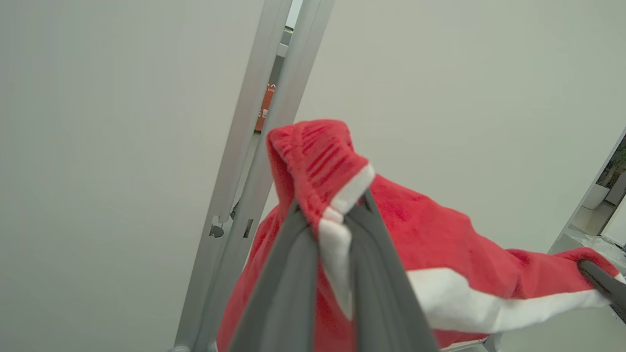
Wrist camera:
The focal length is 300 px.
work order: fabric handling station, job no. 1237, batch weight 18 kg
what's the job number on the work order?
job no. 1237
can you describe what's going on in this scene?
a gripper in the middle is pinching a piece of red fabric with white trim, holding it up in front of a plain pale surface. another dark gripper tip at the right edge seems to be holding the far end of the cloth. there's a metal frame running up behind it on the left, with a narrow gap showing something orange.
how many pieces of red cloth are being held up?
there's one piece of red cloth.
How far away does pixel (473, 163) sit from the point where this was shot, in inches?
~23.6 inches
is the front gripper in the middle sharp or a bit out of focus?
a bit out of focus
